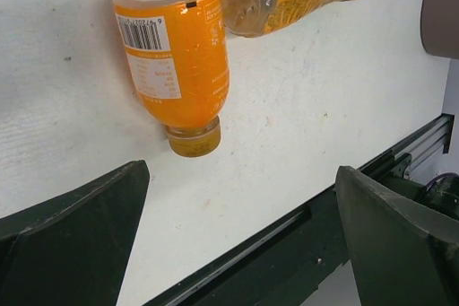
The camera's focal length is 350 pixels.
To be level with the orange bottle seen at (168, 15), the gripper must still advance 3.3 inches.
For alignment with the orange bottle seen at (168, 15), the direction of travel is left.
